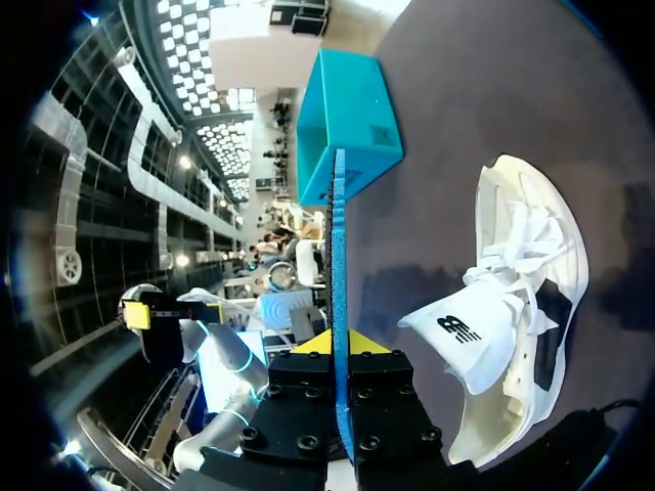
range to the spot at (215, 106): 5495 millimetres
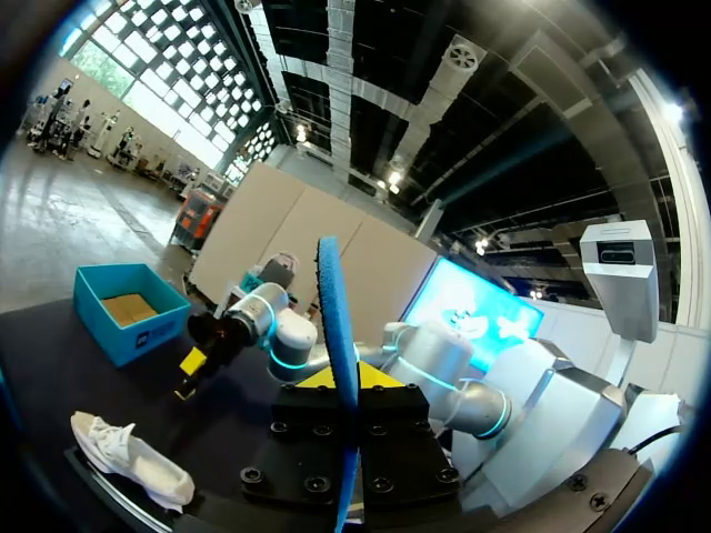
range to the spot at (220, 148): 6570 millimetres
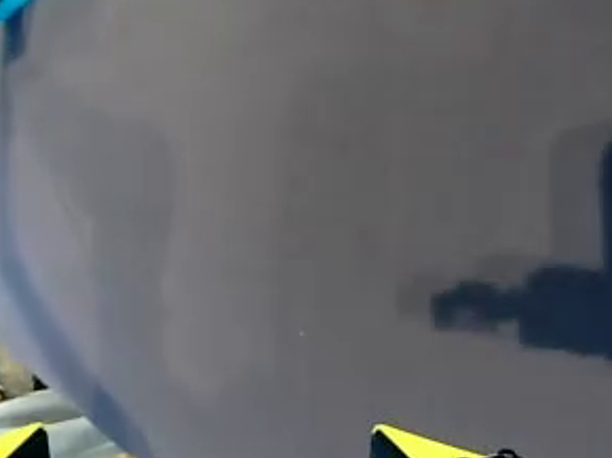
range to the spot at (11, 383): 3195 millimetres
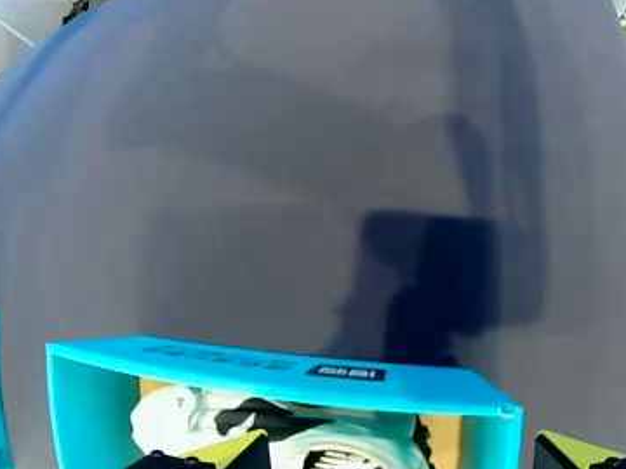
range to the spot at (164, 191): 418 millimetres
